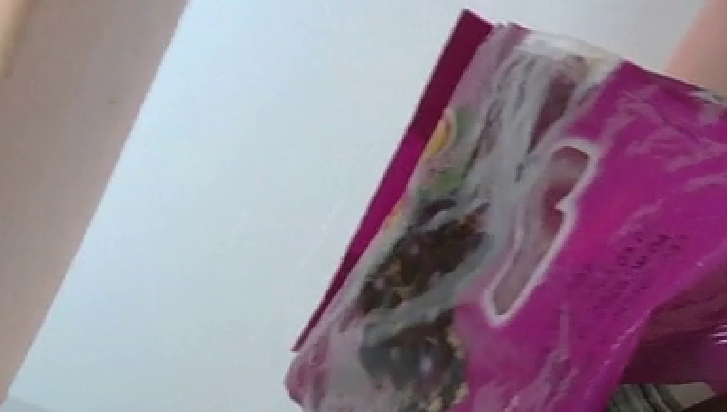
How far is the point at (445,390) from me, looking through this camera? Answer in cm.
Roughly 16.1cm.
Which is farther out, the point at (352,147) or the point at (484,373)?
The point at (352,147).
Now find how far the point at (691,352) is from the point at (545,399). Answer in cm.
Roughly 2.7cm.
